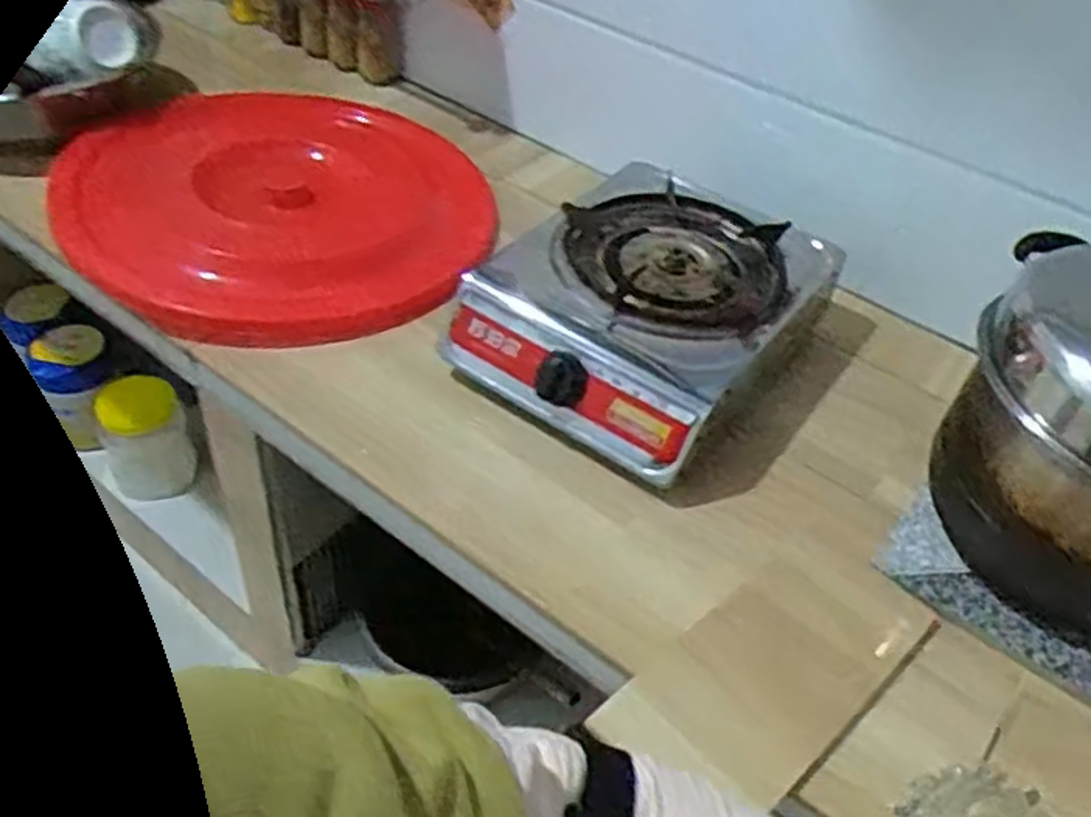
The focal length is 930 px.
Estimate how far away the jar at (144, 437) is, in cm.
146.9
